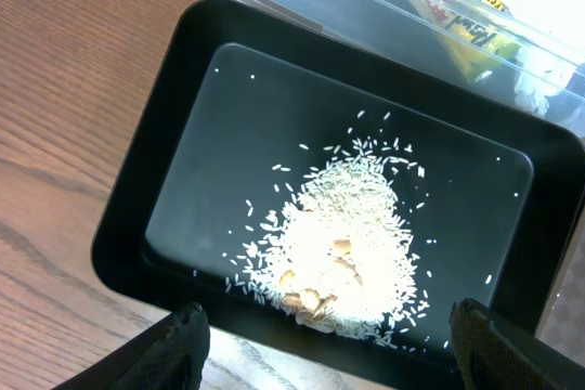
move needed by the fingertips to reach the shallow black tray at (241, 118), gripper frame
About 5.9 cm to the left, 1.2 cm up and 17.3 cm forward.
